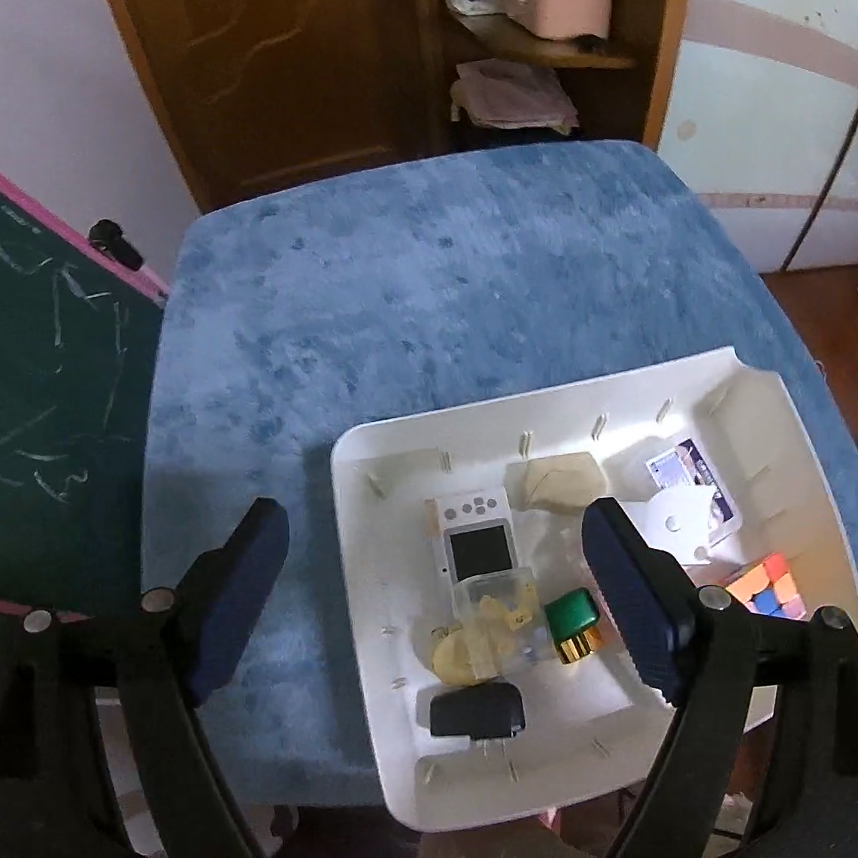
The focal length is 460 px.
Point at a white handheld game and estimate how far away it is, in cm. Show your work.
Position in the image: (477, 535)
Edges: (435, 544), (511, 526)
Size in the image = √((511 - 435)² + (544 - 526)²) = 78 px
True size ≈ 5.2 cm
Depth = focal length × true size / size in the image = 460 × 5.2 / 78 = 30.7 cm
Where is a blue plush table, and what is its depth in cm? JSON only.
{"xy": [430, 272], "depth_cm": 45.4}
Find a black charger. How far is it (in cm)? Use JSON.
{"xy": [479, 708], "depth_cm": 23.7}
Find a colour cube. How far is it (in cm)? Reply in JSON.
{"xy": [768, 584], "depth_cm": 22.5}
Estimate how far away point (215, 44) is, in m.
0.97
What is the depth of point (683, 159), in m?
0.87
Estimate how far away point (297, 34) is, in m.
1.01
